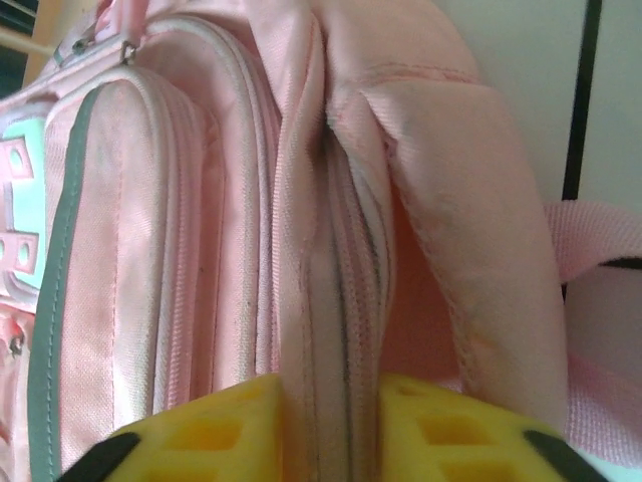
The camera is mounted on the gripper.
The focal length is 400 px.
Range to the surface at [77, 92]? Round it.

17 cm.

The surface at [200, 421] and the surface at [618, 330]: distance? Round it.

10 cm.

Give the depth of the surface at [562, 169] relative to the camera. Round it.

11 cm.

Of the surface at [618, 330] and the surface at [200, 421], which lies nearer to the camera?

The surface at [200, 421].

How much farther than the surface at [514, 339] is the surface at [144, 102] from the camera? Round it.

5 cm.

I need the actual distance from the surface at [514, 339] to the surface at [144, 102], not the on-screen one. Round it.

12 cm.

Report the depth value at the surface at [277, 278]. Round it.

9 cm.

